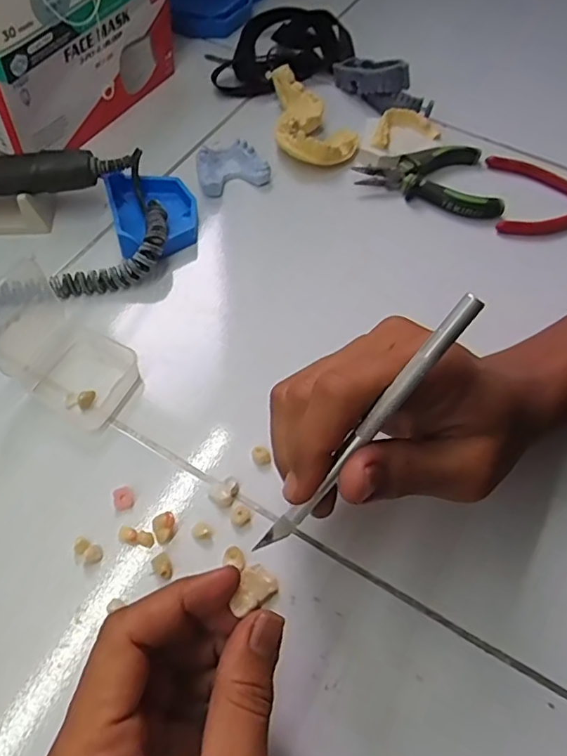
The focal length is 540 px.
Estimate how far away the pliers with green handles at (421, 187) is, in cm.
45.3
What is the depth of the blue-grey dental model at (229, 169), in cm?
45.1
